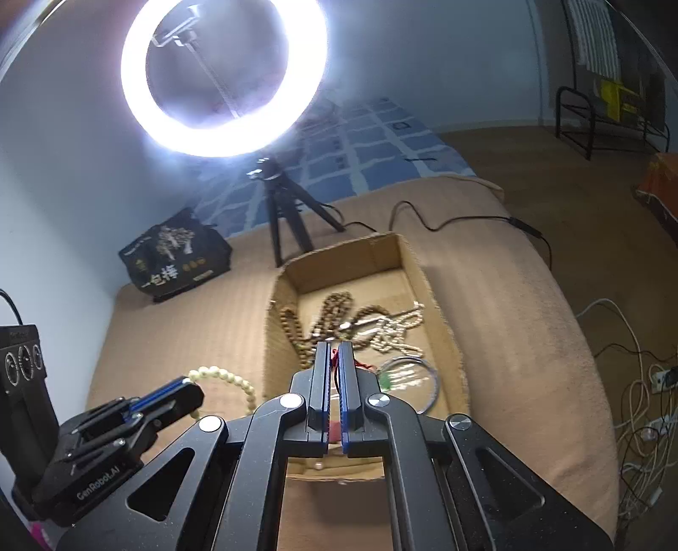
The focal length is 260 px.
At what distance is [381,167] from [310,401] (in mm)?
603

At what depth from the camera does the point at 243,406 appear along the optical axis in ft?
0.945

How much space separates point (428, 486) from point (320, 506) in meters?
0.232

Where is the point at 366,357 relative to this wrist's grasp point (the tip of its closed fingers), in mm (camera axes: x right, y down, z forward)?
(36, 48, 152)

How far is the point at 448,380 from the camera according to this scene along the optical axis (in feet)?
0.709

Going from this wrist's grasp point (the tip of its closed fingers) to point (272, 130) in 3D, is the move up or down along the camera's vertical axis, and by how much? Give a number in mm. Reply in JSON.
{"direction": "up", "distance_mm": 202}

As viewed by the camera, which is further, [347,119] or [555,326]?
[347,119]

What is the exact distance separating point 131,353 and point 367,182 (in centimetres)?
64.7

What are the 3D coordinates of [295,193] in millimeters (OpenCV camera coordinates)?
(-52, -119, 334)

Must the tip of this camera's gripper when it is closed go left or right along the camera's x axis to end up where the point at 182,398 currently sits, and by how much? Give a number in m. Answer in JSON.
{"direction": "left", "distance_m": 0.096}

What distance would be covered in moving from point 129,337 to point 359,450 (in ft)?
2.074

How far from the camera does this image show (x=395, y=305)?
0.309 m

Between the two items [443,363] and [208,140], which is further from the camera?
[208,140]

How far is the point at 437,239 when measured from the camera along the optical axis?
1.186 feet

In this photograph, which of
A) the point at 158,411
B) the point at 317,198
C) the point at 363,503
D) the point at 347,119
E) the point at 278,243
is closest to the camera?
the point at 158,411

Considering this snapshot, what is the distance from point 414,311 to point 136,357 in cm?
53.5

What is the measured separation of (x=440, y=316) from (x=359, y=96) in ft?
4.746

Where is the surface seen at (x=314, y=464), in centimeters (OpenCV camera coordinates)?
(-2.0, 18.3, 21.6)

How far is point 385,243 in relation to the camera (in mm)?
320

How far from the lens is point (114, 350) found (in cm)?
45.4

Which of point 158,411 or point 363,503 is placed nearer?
point 158,411

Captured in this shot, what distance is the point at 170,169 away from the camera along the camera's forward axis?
0.886 meters

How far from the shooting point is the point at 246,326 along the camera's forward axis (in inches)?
14.76

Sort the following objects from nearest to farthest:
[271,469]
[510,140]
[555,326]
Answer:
[271,469] → [555,326] → [510,140]

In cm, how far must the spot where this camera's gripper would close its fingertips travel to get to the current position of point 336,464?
16.4

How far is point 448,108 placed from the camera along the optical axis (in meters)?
1.206

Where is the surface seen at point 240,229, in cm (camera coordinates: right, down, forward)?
(-22.4, -12.7, 59.4)
